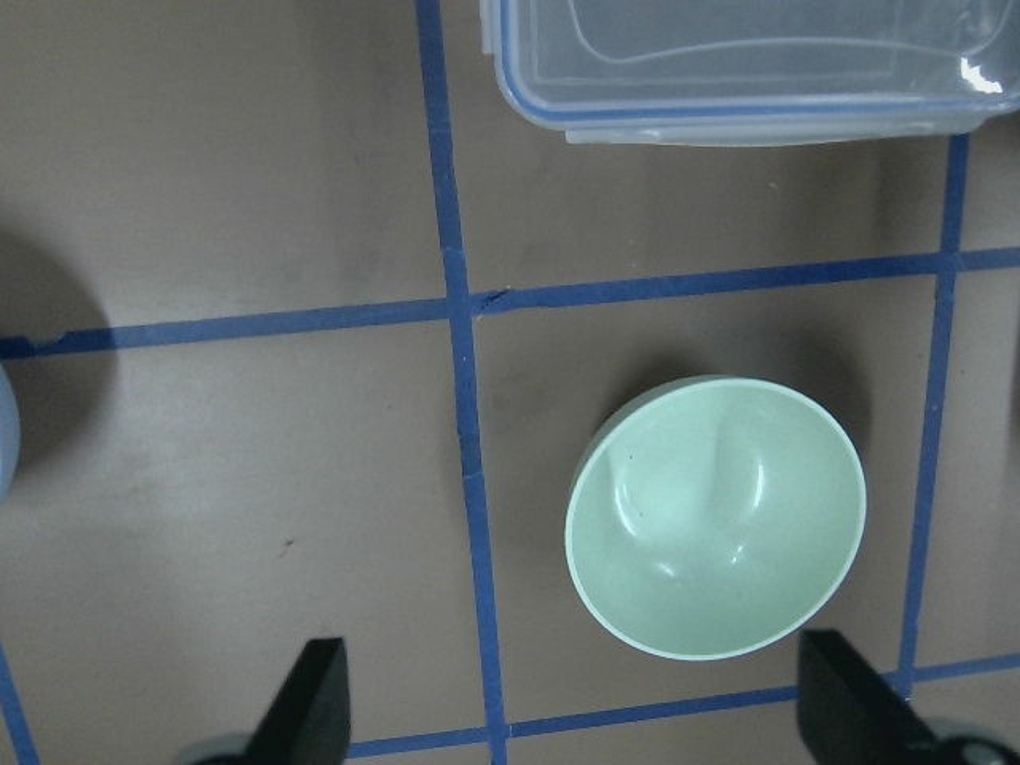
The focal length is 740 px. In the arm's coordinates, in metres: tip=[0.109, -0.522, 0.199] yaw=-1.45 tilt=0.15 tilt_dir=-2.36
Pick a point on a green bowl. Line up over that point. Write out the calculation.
Green bowl: pixel (717, 509)
Where the gripper would land: (499, 410)
Gap right in the picture: about 0.108 m
Gap up in the picture: about -0.055 m
Picture right, in the arm's axes = (cos(yaw), sin(yaw)) = (cos(-1.45), sin(-1.45)) = (0.121, -0.993)
Picture up, in the arm's axes = (-sin(yaw), cos(yaw)) = (0.993, 0.121)
Move = gap right * picture right + gap up * picture up = 0.108 * (0.121, -0.993) + (-0.055) * (0.993, 0.121) = (-0.042, -0.114) m
Goal = tip + move = (0.109, -0.522) + (-0.042, -0.114) = (0.067, -0.636) m
Distance to move = sqrt((-0.042)^2 + (-0.114)^2) = 0.121 m
Lined up to begin with (within 0.02 m)? 0.121 >= 0.02, so no
